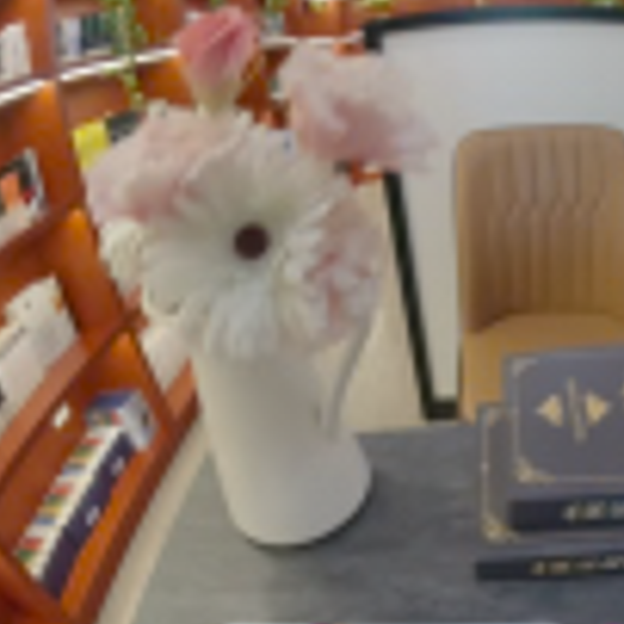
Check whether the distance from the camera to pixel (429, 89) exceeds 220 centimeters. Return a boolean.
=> false
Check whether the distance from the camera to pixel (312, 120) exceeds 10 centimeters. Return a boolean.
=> true
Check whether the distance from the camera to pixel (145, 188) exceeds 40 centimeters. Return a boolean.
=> false
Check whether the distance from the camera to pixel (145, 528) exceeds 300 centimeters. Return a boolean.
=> false
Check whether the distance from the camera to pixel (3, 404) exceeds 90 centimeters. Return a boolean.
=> true
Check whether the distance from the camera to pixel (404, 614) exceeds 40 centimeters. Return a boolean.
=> false
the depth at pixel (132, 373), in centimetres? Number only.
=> 181.1
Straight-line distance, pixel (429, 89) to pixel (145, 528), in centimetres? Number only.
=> 146.3
